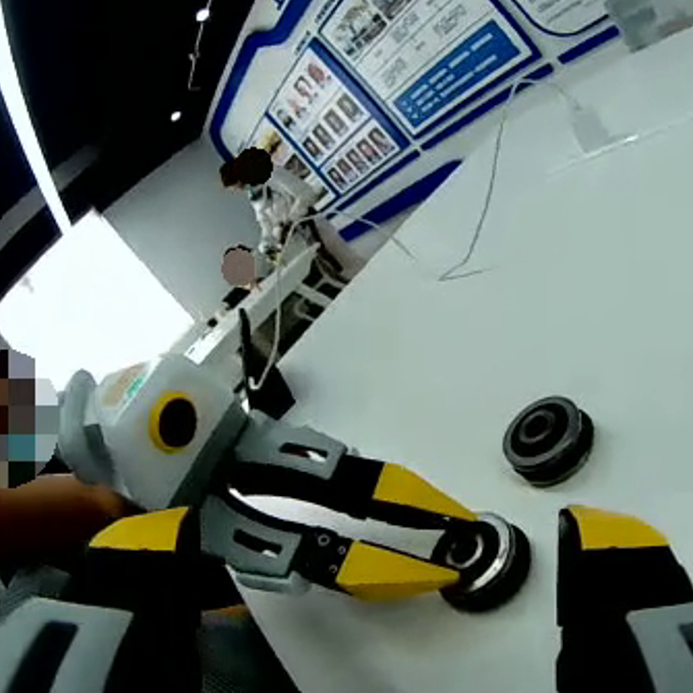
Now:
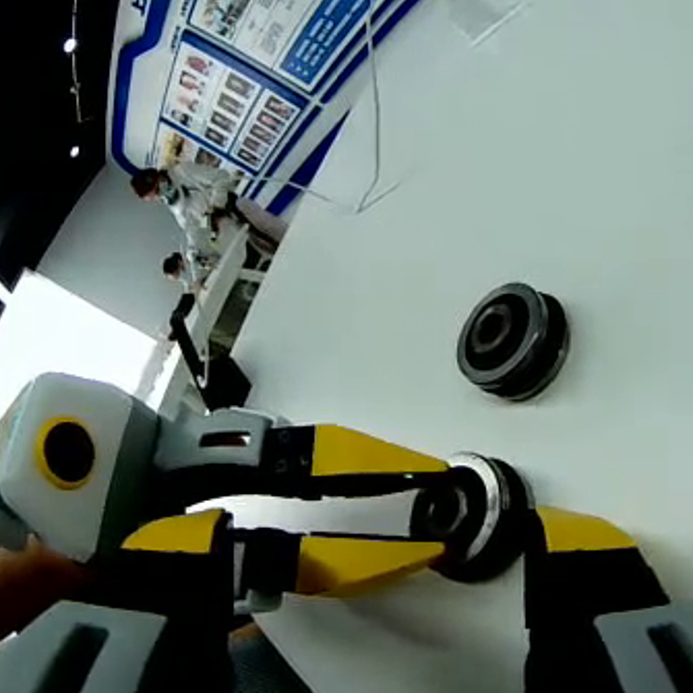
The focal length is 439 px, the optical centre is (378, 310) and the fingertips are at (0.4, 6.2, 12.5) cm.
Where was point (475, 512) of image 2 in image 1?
[487, 557]
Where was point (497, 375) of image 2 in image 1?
[531, 463]
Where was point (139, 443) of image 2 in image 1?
[228, 432]
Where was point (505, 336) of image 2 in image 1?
[545, 435]
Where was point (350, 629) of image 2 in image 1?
[350, 631]
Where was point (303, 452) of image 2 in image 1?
[368, 479]
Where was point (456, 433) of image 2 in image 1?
[487, 497]
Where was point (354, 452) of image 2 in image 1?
[409, 490]
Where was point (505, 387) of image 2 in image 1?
[534, 474]
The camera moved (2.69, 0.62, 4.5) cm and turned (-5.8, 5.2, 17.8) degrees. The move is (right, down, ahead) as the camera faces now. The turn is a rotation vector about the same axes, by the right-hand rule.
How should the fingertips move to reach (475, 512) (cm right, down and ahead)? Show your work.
In image 1: (487, 557)
Lens distortion: too large to triangulate
Depth by eye ≈ 11.9 cm
Right of the camera ≈ 2.9 cm
Down from the camera ≈ 6.0 cm
From the fingertips = (right, down, depth) - fingertips = (2.9, 6.0, 11.9) - (0.4, 6.2, 12.5) = (2.5, -0.2, -0.6) cm
If I closed now, would that point be between the fingertips? maybe
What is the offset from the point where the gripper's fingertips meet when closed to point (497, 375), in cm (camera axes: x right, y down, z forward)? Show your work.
In image 1: (531, 463)
Lens distortion: too large to triangulate
Depth by eye ≈ 14.4 cm
Right of the camera = (x - centre x) × depth / focal length = (497 - 378) × 14.4 / 439 = 3.9 cm
Down from the camera = (y - centre y) × depth / focal length = (375 - 310) × 14.4 / 439 = 2.1 cm
From the fingertips = (right, down, depth) - fingertips = (3.9, 2.1, 14.4) - (0.4, 6.2, 12.5) = (3.5, -4.1, 1.9) cm
If I closed now, would that point be between the fingertips? no
